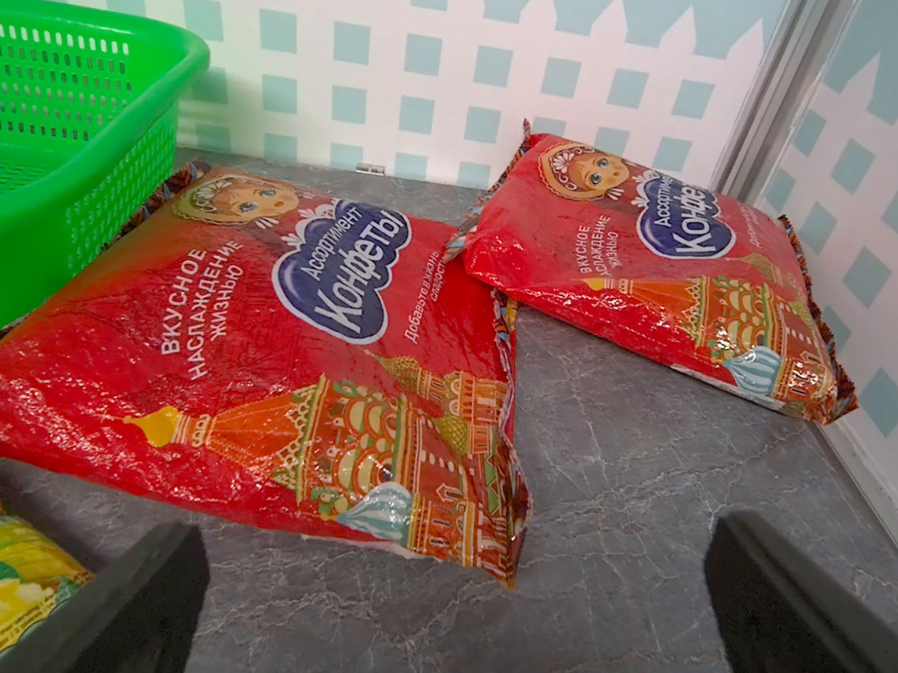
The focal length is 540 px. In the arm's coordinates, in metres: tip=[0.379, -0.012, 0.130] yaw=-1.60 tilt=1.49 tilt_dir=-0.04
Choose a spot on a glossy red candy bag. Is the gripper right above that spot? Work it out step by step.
Glossy red candy bag: at (267, 372)
Where the gripper would land: below the image
Gap right in the image ≈ -0.070 m
Gap up in the image ≈ 0.116 m
Image right, in the arm's axes = (cos(yaw), sin(yaw)) = (cos(-1.60), sin(-1.60)) = (-0.029, -1.000)
Image up, in the arm's axes = (-sin(yaw), cos(yaw)) = (1.000, -0.029)
Move = gap right · image right + gap up · image up = -0.070 · (-0.029, -1.000) + 0.116 · (1.000, -0.029) = (0.118, 0.067) m
New position = tip + move = (0.379, -0.012) + (0.118, 0.067) = (0.497, 0.055) m
Length of the move = √(0.118² + 0.067²) = 0.136 m
Lined up (within 0.02 m)? 0.136 ≥ 0.02, so no
